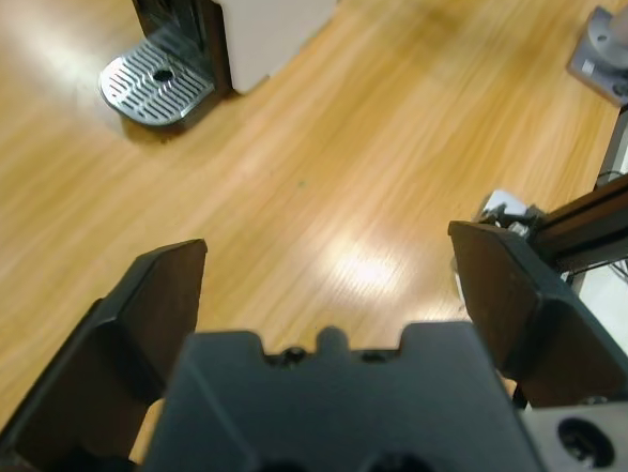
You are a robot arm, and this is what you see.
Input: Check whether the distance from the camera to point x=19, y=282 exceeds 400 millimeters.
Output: no
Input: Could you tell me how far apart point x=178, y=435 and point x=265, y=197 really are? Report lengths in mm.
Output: roughly 277 millimeters
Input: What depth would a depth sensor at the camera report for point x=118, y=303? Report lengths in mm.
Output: roughly 77 millimeters
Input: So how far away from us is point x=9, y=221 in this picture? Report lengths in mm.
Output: roughly 267 millimeters
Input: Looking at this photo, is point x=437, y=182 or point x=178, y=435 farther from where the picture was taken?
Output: point x=437, y=182
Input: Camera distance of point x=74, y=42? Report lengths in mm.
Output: roughly 340 millimeters
